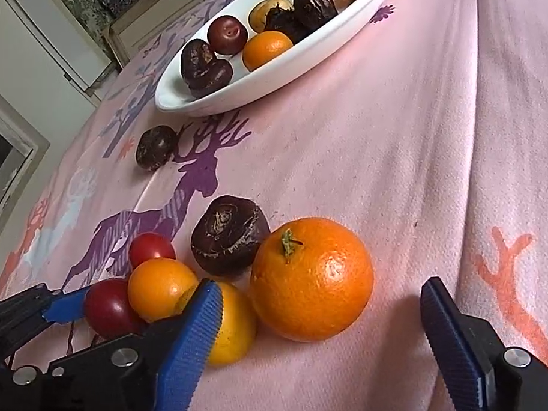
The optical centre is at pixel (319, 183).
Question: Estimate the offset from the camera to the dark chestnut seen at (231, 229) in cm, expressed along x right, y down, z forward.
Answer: (-4.2, 1.8, 16.8)

